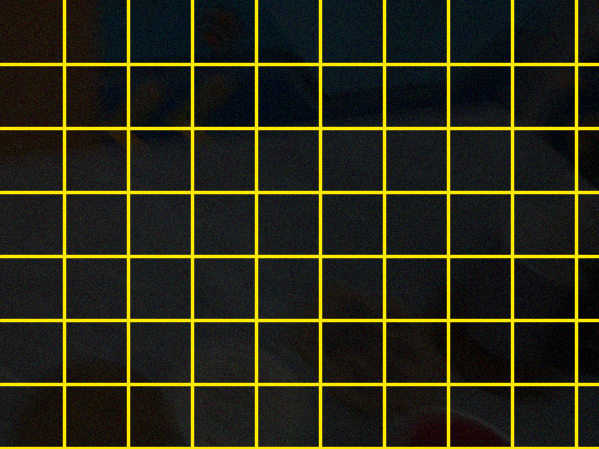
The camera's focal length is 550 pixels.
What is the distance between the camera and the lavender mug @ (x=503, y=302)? About 45.3 centimeters.
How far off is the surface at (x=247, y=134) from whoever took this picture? I'd estimate 67.4 centimeters.
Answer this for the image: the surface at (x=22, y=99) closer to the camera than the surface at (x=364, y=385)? Nope.
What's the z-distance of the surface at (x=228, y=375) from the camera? Maybe 42.1 centimeters.
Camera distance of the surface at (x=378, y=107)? The surface at (x=378, y=107) sits about 79.0 centimeters away.
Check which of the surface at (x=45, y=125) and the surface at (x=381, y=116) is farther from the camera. The surface at (x=381, y=116), by depth.
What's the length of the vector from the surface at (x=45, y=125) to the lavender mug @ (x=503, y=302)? That's roughly 47.0 centimeters.
